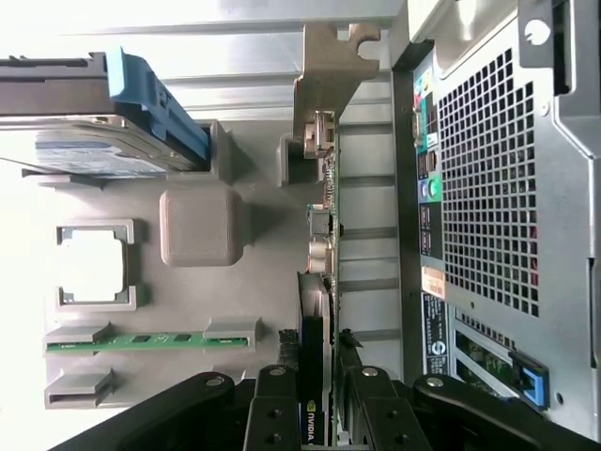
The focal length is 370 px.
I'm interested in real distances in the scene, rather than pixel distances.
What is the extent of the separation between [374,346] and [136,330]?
18.0 cm

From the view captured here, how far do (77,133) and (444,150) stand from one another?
0.191m

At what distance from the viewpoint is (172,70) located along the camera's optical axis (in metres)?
0.277

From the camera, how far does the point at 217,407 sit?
93mm

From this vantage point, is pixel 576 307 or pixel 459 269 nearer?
pixel 576 307

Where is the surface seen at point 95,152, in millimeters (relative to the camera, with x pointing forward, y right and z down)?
(174, -97, -37)

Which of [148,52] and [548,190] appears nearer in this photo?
[548,190]

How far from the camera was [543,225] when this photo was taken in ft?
0.455

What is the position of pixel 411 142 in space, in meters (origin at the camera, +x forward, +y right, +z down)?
(0.266, 0.081, -0.063)

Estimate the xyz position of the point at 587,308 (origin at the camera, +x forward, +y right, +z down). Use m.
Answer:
(0.119, 0.094, 0.026)

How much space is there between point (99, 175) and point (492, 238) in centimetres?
24.0

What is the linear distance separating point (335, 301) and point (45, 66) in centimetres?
12.8

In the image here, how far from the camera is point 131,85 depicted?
11.8 centimetres

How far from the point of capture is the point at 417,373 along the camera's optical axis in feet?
0.895

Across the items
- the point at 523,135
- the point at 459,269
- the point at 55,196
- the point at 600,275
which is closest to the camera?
the point at 600,275

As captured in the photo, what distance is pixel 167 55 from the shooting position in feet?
0.907

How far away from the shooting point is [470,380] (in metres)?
0.243

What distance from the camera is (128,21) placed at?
0.275 meters

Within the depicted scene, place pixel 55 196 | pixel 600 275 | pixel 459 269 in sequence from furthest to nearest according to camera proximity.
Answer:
pixel 55 196, pixel 459 269, pixel 600 275

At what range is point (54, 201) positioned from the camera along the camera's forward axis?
0.879 ft

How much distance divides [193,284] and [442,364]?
19.3 centimetres

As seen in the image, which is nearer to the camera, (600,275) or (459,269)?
(600,275)

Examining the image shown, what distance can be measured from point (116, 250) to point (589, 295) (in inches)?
10.23
